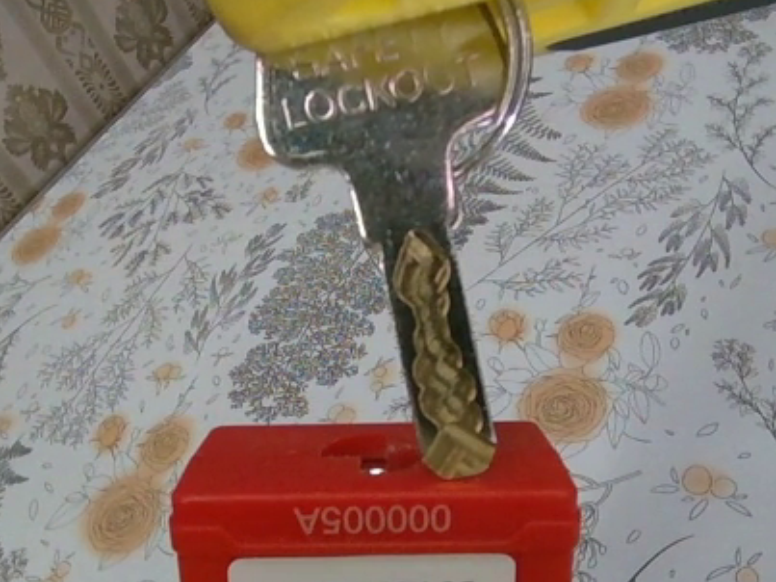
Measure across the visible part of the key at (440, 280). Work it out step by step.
Real span: about 4.2 cm
Opposite edges: (379, 27), (486, 467)
Apparent span = sqrt((486 - 379)^2 + (467 - 27)^2) = 453 px
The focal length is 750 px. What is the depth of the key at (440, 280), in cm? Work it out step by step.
Depth = focal length * real span / apparent span = 750 * 4.2 / 453 = 7.0 cm
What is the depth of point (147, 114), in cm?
61.9
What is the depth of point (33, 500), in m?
0.399
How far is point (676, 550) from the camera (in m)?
0.287
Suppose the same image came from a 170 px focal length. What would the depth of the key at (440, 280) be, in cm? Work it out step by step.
Depth = focal length * real span / apparent span = 170 * 4.2 / 453 = 1.6 cm
